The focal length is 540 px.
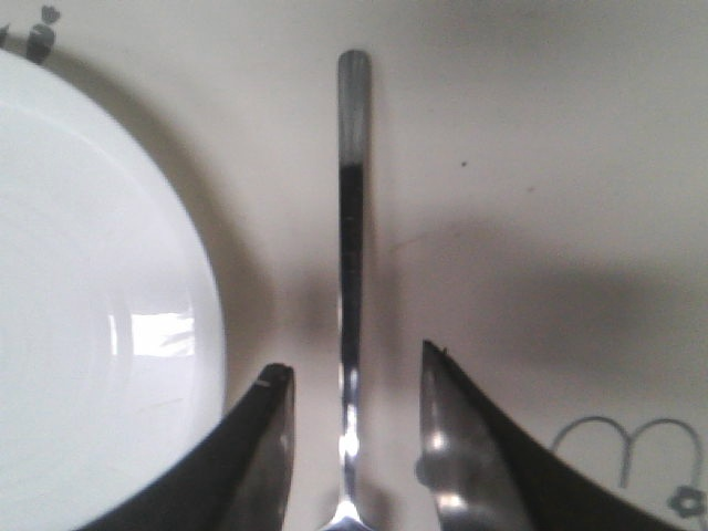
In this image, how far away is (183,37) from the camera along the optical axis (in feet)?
0.534

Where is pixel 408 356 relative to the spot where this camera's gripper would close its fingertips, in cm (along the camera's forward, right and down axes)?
(5.6, 1.5, 0.1)

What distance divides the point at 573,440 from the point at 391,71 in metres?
0.128

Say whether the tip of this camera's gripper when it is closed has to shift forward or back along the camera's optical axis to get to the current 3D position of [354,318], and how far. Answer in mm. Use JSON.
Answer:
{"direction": "forward", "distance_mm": 54}

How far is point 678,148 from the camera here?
0.533ft

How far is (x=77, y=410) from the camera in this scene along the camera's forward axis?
177mm

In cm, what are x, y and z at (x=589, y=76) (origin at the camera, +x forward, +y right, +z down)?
(16.1, 7.0, -5.2)

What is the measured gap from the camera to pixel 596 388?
0.171 m

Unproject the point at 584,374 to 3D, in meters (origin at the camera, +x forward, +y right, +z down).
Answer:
(0.171, 0.073, 0.038)

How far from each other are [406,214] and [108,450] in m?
0.122

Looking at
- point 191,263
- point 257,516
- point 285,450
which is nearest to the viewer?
point 257,516

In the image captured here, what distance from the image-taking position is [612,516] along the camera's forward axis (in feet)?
0.202

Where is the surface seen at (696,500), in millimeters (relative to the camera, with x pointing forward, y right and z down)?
(174, 110, 79)

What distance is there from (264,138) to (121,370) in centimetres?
8.6

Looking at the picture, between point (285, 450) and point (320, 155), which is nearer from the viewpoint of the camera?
point (285, 450)

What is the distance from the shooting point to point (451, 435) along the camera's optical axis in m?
0.089

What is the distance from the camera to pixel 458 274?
0.169m

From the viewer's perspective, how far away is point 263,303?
0.172 meters

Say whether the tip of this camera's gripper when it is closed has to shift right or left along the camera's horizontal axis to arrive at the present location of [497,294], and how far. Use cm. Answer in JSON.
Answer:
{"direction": "right", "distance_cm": 4.2}

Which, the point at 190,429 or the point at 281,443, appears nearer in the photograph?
the point at 281,443

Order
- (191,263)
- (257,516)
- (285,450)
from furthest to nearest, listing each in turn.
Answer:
(191,263) → (285,450) → (257,516)

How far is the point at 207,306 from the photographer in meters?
0.160

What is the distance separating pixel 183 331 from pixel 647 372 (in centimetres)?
14.3

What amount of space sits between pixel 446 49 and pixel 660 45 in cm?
6.2

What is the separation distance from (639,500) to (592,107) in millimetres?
124

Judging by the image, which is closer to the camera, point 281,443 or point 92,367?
point 281,443

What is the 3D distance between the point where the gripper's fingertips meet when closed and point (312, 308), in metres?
0.059
